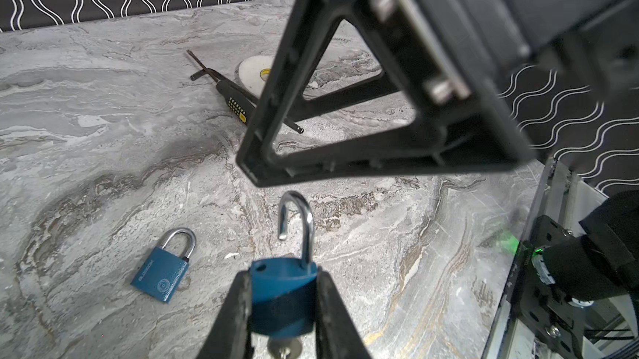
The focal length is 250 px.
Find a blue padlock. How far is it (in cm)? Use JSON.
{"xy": [161, 274], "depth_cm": 22.8}
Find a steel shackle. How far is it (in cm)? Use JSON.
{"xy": [175, 231], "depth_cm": 26.0}
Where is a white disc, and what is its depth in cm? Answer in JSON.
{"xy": [254, 68], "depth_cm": 45.4}
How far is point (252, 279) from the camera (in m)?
0.09
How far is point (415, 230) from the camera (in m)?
0.34
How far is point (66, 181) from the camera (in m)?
0.27
